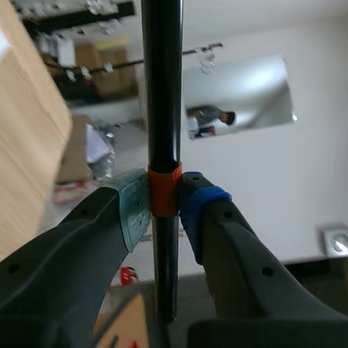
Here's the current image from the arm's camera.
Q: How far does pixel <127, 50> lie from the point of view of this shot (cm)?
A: Around 237.3 cm
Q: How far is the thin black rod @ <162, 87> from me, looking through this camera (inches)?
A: Around 3.8 in
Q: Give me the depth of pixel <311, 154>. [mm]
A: Around 2417 mm
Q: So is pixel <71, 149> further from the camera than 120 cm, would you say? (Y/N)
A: Y
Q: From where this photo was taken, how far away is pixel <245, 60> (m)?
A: Around 2.466 m
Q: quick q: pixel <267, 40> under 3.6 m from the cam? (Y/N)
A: Y
